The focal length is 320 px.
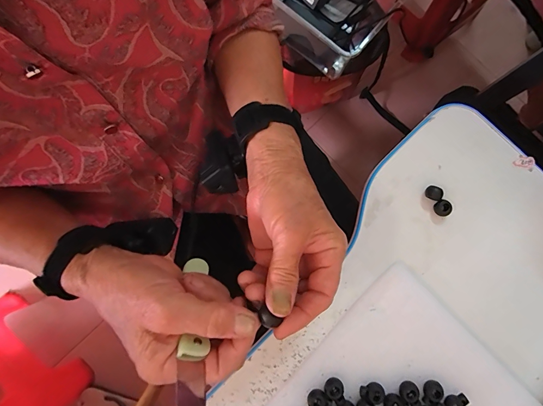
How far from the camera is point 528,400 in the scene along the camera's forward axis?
30.8 centimetres

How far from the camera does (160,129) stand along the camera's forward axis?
31.8 cm

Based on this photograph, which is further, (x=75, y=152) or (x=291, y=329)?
(x=75, y=152)

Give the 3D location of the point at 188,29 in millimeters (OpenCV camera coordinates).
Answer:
(-67, -142, 259)

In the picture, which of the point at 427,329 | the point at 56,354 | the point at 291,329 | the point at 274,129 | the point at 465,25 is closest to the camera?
the point at 291,329

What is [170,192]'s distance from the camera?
1.190 feet

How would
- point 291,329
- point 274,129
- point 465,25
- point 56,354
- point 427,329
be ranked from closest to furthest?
point 291,329, point 274,129, point 427,329, point 56,354, point 465,25

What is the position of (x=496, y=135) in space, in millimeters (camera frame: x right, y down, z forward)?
(257, -77, 346)

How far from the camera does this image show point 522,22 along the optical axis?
1.00m

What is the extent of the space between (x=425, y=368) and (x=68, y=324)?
100.2 cm

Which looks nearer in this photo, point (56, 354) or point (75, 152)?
point (75, 152)

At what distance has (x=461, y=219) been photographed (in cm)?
33.7

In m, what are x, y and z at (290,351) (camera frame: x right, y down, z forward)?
(0.020, 0.147, 0.329)

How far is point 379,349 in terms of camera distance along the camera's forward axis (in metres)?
0.32

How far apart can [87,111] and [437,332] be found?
1.261 feet

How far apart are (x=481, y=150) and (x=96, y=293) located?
39.3 centimetres

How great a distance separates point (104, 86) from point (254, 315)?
0.22 meters

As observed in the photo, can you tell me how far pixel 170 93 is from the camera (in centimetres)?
30.9

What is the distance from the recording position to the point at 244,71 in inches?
12.36

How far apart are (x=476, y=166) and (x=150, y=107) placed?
346 millimetres

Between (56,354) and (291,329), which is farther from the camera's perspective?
(56,354)

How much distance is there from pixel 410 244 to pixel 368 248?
44mm

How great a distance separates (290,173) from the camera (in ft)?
0.83
